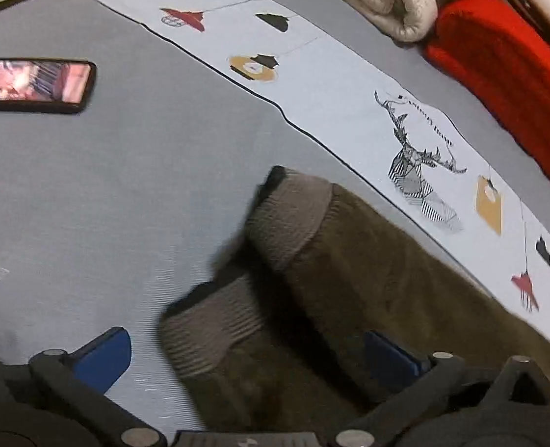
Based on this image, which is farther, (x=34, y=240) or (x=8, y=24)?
(x=8, y=24)

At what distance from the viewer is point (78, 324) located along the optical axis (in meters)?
0.195

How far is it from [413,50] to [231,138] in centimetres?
69.5

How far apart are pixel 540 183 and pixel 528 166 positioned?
5.4 centimetres

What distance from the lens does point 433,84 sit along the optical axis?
2.320ft

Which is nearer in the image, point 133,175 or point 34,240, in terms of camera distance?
point 34,240

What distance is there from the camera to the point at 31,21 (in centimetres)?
32.7

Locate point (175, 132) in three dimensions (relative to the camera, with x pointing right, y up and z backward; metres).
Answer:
(-0.089, 0.084, -0.318)

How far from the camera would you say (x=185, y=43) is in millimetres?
408

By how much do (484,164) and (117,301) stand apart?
0.636 metres

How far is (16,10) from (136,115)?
0.273m

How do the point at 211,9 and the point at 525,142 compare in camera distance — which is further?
the point at 525,142

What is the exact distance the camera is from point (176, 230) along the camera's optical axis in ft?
0.865

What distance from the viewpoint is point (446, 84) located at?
75.8cm

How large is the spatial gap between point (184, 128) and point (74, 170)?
0.363 ft

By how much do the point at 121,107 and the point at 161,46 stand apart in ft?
0.425

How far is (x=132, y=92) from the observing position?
1.069 feet

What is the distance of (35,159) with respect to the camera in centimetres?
24.6

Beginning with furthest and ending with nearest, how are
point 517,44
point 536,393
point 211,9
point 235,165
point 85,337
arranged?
point 517,44
point 211,9
point 235,165
point 85,337
point 536,393

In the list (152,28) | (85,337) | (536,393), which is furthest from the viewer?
(152,28)

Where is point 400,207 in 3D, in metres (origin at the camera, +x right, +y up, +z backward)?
(0.141, 0.019, -0.395)

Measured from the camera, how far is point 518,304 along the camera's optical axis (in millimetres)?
409

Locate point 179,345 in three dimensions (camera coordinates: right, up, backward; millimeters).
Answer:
(-53, -68, -193)
